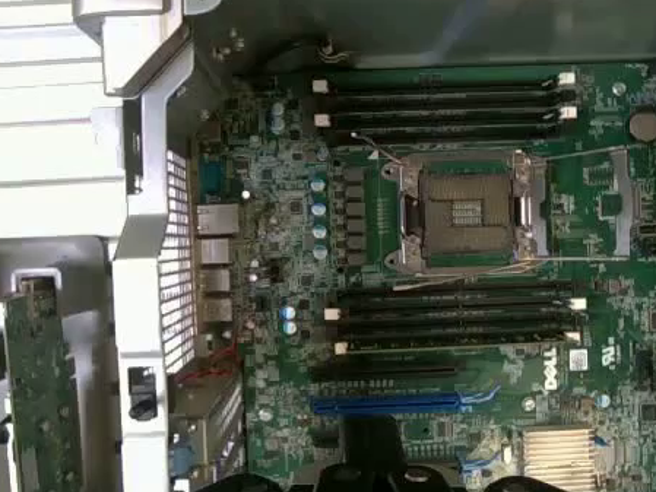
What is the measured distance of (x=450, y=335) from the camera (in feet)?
1.159

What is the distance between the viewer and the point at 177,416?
0.247 metres

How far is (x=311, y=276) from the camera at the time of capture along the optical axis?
356mm

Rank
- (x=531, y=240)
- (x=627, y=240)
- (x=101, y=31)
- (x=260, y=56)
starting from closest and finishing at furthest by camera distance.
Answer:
(x=101, y=31), (x=627, y=240), (x=260, y=56), (x=531, y=240)

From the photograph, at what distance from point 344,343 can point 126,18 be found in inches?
8.22

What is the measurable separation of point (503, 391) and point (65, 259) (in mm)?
292

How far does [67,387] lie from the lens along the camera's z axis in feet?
1.139

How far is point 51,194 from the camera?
14.82 inches

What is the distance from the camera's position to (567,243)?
0.356 metres

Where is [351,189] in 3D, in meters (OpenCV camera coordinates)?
(0.014, -0.034, 0.351)

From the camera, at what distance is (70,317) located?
1.223 feet

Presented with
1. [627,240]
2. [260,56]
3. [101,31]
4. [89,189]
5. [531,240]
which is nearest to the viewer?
[101,31]

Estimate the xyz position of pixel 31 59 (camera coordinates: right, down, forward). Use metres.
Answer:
(-0.195, -0.123, 0.376)

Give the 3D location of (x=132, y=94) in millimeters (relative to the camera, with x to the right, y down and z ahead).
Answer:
(-75, -58, 219)

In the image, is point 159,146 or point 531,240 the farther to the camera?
point 531,240

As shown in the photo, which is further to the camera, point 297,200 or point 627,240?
point 297,200

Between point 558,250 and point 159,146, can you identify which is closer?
point 159,146

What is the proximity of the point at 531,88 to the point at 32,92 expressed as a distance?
1.048ft

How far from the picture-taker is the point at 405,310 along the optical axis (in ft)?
1.160

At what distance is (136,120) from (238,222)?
13.8cm

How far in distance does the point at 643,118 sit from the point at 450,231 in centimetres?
13.7

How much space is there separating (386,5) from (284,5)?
0.048 metres

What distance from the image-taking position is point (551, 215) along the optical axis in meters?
0.357
